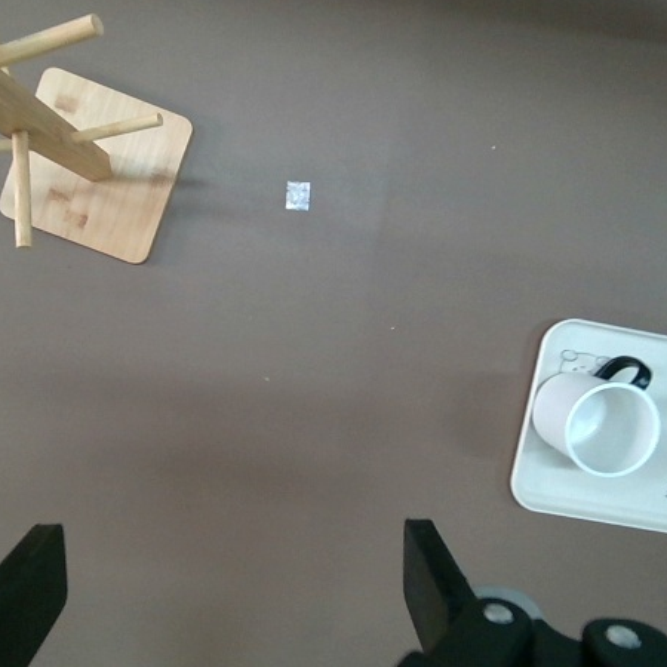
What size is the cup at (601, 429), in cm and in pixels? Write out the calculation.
Real span ~ 10.3 cm
Endpoints: (585, 374), (615, 476)
Span in the image = sqrt((615 - 585)**2 + (476 - 374)**2) = 106 px
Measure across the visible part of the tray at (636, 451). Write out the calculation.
Real span ~ 21.9 cm
Endpoints: (624, 526), (656, 336)
Span in the image = sqrt((656 - 624)**2 + (526 - 336)**2) = 193 px
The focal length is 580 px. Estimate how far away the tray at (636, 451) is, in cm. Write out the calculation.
Distance from the camera = focal length * real span / span in the image = 580 * 21.9 / 193 = 65.8 cm
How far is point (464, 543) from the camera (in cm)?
64.8
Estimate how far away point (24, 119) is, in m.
0.358
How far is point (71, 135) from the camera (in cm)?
45.8
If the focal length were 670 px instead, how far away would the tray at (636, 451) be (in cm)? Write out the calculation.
Distance from the camera = focal length * real span / span in the image = 670 * 21.9 / 193 = 76.0 cm
